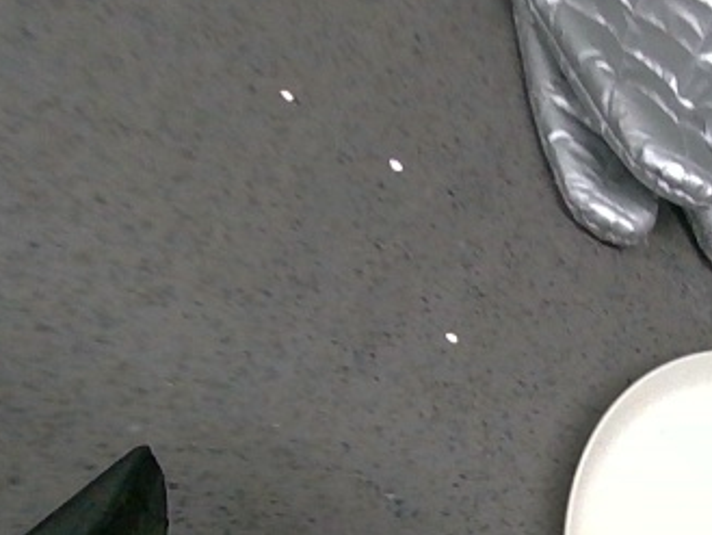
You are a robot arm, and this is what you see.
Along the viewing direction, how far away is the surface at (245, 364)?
12 inches.
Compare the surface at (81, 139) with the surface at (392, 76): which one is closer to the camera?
The surface at (81, 139).
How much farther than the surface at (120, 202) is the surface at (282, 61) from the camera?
2 inches.
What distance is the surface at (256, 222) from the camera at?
13 inches.
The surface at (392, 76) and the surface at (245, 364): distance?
6 inches.
